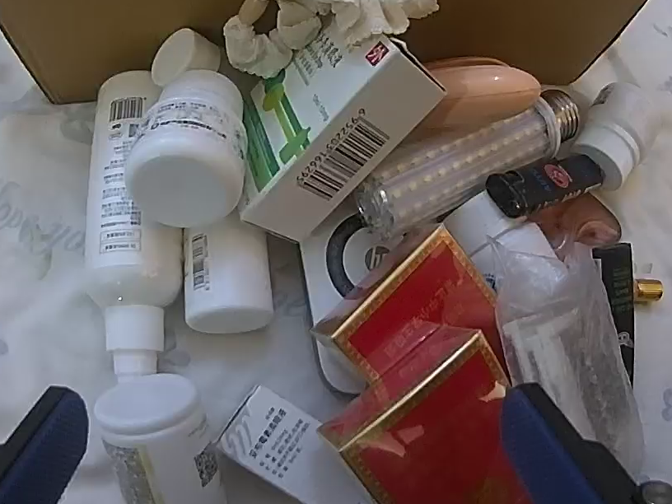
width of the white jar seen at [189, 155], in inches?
approx. 1.4 inches
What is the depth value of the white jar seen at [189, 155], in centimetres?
approx. 14.9 centimetres
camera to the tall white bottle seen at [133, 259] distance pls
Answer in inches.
approx. 7.0 inches
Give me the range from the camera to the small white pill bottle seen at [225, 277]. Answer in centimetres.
approx. 17.3 centimetres
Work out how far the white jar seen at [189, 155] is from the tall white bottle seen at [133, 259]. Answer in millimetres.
approx. 51 millimetres
